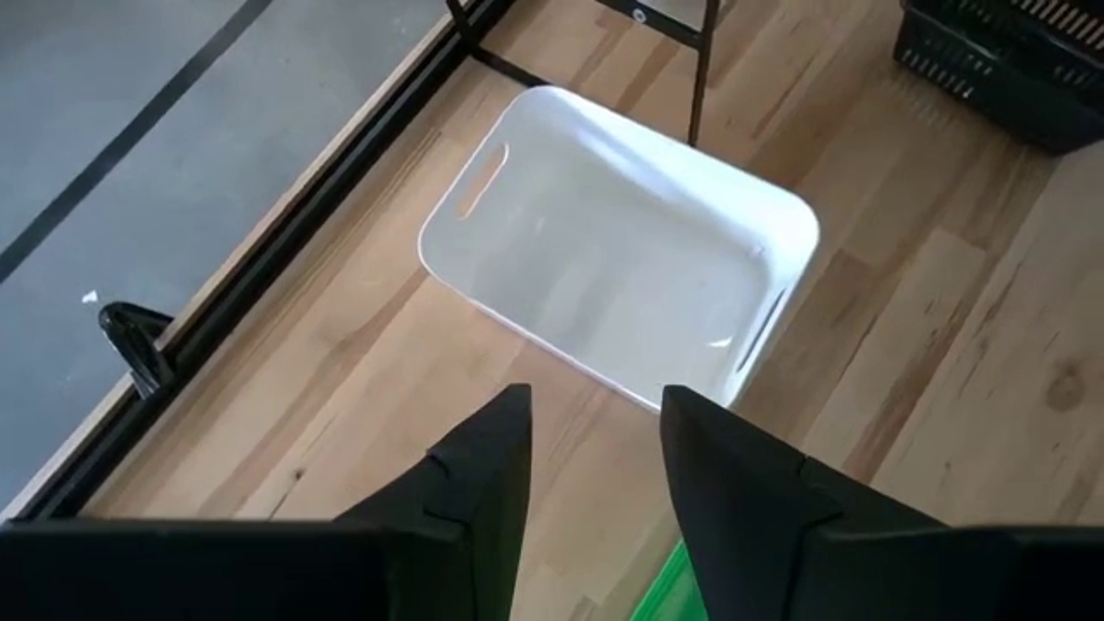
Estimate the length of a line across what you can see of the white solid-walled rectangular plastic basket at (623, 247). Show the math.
Actual size ≈ 15.3 cm
Opposite edges: (557, 354), (670, 140)
Apparent size = √((670 - 557)² + (354 - 140)²) = 242 px
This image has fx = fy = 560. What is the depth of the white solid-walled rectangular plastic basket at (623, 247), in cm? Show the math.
Distance from the camera = focal length × actual size / apparent size = 560 × 15.3 / 242 = 35.4 cm
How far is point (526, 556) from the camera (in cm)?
34.5
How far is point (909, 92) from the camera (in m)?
0.403
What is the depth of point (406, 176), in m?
0.429
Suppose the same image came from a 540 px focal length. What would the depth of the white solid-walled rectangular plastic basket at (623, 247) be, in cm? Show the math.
Distance from the camera = focal length × actual size / apparent size = 540 × 15.3 / 242 = 34.1 cm
